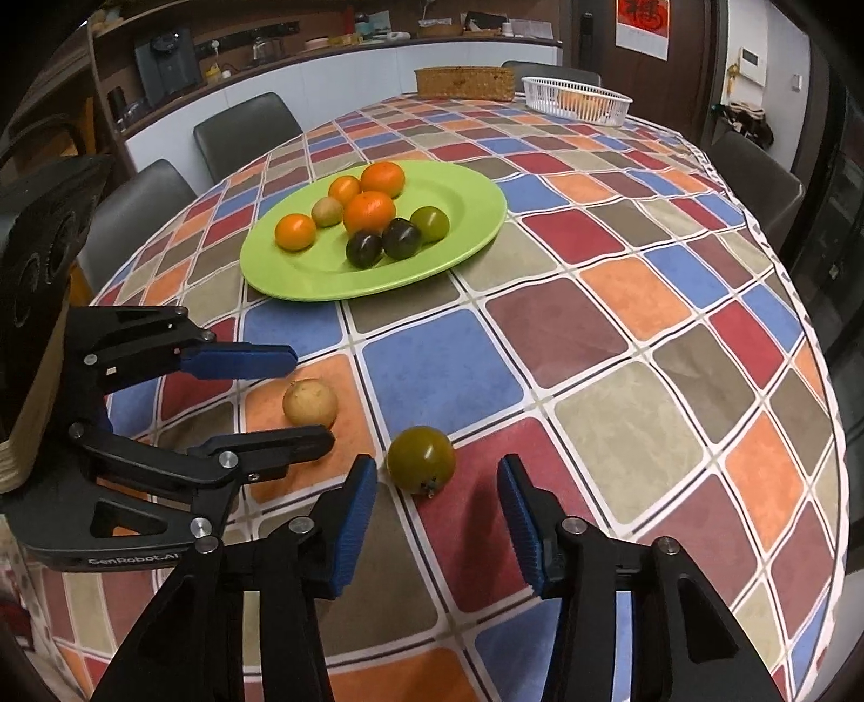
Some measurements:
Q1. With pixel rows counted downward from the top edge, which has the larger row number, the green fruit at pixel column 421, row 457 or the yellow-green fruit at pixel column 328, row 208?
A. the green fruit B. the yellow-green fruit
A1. A.

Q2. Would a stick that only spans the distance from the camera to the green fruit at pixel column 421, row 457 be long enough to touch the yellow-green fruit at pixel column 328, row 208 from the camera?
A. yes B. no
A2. B.

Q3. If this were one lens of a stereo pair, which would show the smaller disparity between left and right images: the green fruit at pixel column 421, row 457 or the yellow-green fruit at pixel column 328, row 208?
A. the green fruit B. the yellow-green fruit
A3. B.

